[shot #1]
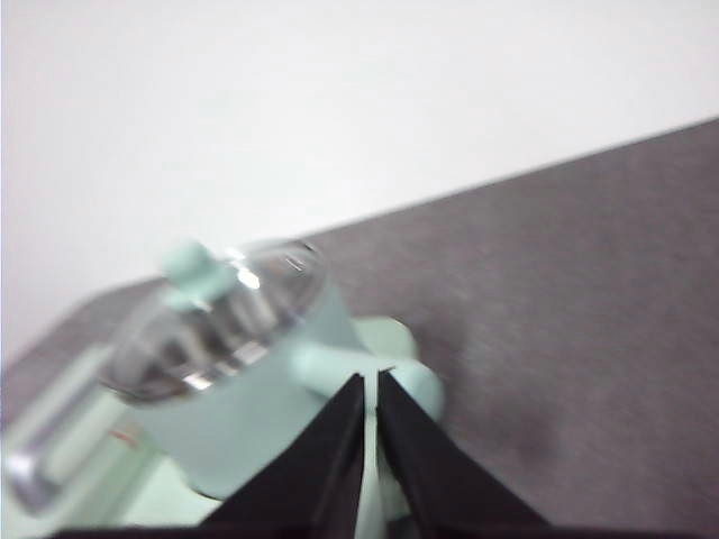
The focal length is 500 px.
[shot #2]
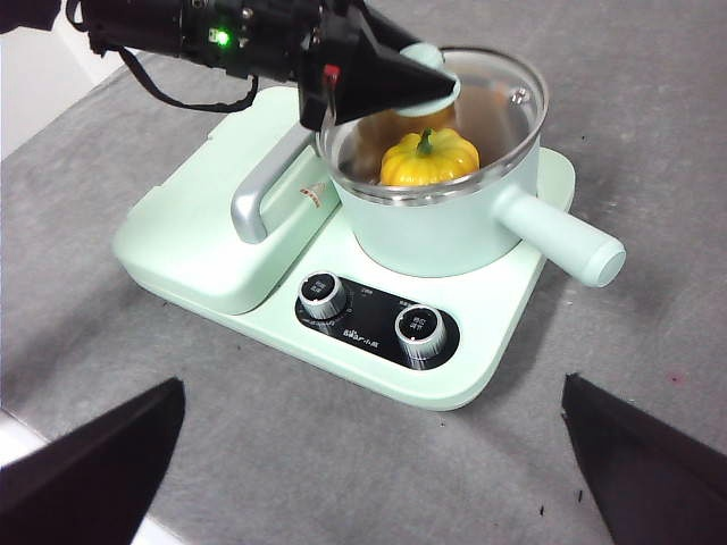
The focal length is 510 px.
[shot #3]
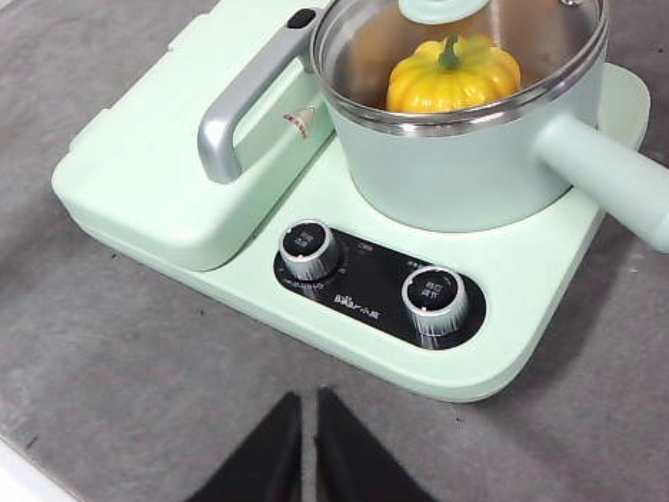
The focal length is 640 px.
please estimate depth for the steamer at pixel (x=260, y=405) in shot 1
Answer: The steamer at pixel (x=260, y=405) in shot 1 sits 28.0 cm from the camera.
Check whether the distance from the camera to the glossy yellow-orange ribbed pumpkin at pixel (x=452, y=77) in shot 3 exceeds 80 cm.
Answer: no
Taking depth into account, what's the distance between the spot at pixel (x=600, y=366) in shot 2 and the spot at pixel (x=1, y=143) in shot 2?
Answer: Going straight from the spot at pixel (x=600, y=366) in shot 2 to the spot at pixel (x=1, y=143) in shot 2 covers 91.3 cm.
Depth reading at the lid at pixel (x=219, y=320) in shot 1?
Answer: The camera is separated from the lid at pixel (x=219, y=320) in shot 1 by 32.0 cm.
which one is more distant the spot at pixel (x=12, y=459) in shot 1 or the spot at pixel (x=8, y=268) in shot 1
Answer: Between the spot at pixel (x=12, y=459) in shot 1 and the spot at pixel (x=8, y=268) in shot 1, the one lying at greater depth is the spot at pixel (x=8, y=268) in shot 1.
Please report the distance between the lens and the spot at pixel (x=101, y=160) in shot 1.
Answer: The estimated depth of the spot at pixel (x=101, y=160) in shot 1 from the camera is 87.2 cm.
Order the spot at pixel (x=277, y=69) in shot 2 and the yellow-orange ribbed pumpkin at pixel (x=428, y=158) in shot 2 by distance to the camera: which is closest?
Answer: For the spot at pixel (x=277, y=69) in shot 2 versus the yellow-orange ribbed pumpkin at pixel (x=428, y=158) in shot 2, closer to the camera is the spot at pixel (x=277, y=69) in shot 2.
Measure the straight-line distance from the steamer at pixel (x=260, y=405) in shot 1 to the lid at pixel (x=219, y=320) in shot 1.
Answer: The direct distance between the steamer at pixel (x=260, y=405) in shot 1 and the lid at pixel (x=219, y=320) in shot 1 works out to 6.8 cm.
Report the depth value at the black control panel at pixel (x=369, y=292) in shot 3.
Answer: The black control panel at pixel (x=369, y=292) in shot 3 has a depth from the camera of 36.8 cm.
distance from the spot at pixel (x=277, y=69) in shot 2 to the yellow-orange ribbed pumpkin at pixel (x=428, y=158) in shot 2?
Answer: From the spot at pixel (x=277, y=69) in shot 2 to the yellow-orange ribbed pumpkin at pixel (x=428, y=158) in shot 2 it is 13.6 cm.
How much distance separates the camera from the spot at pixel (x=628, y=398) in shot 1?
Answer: The estimated depth of the spot at pixel (x=628, y=398) in shot 1 from the camera is 32.5 cm.
